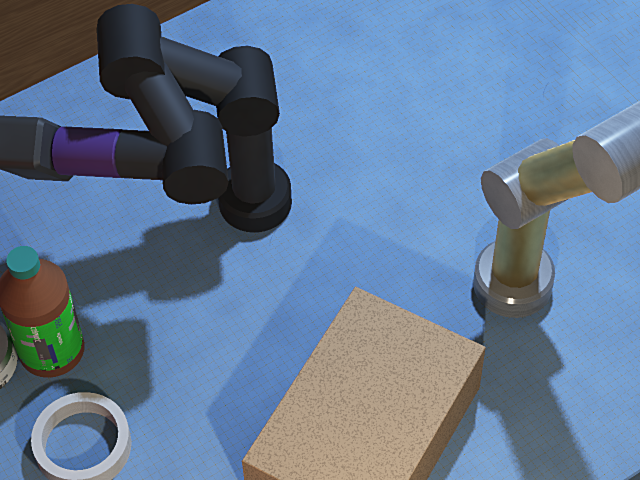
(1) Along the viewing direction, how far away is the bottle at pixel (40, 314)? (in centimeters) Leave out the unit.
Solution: 146
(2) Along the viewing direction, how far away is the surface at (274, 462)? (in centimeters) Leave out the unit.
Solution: 141
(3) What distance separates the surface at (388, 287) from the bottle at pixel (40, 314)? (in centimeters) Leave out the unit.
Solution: 38
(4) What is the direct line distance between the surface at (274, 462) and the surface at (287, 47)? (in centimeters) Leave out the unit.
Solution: 59
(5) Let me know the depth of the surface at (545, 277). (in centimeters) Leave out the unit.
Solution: 158
